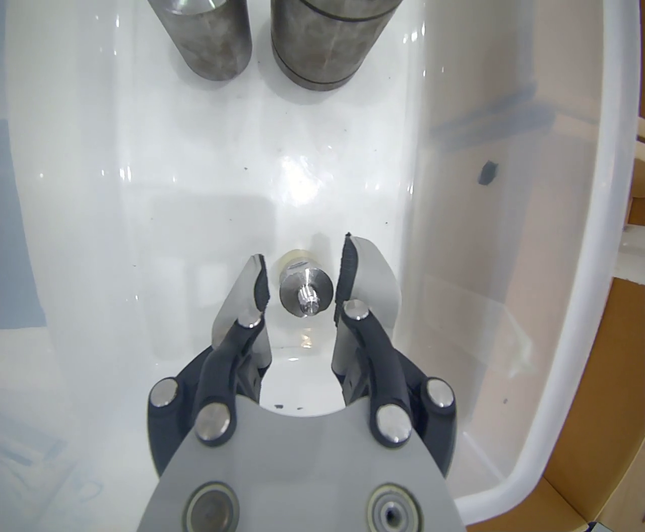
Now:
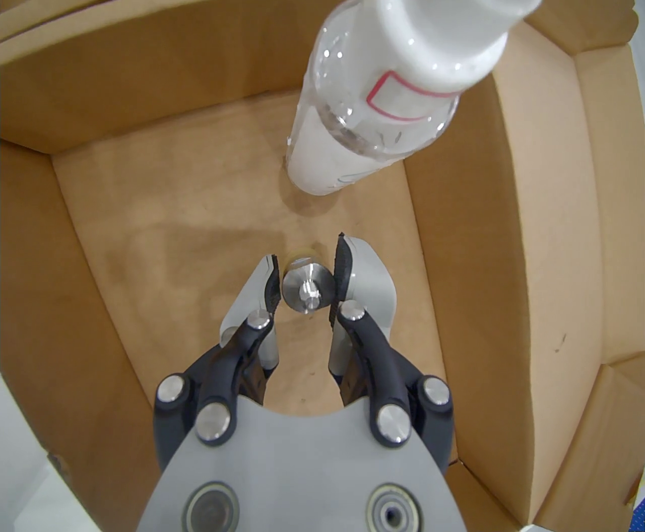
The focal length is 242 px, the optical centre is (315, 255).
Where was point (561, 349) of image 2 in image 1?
out of view
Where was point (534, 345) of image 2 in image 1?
out of view
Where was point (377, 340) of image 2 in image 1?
on the gripper
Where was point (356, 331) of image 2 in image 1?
on the gripper
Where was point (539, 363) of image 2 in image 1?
out of view
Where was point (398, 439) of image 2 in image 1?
on the gripper
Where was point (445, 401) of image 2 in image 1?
on the gripper
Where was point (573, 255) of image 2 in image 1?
out of view
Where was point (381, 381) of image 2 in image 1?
on the gripper
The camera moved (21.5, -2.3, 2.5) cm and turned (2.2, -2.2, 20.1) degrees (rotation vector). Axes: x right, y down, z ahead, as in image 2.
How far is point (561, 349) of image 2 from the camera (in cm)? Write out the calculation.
Same point in image 1: out of view, so can't triangulate
Depth by eye ≈ 13.3 cm
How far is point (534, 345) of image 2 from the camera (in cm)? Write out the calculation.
Same point in image 1: out of view, so can't triangulate
Depth by eye ≈ 11.3 cm
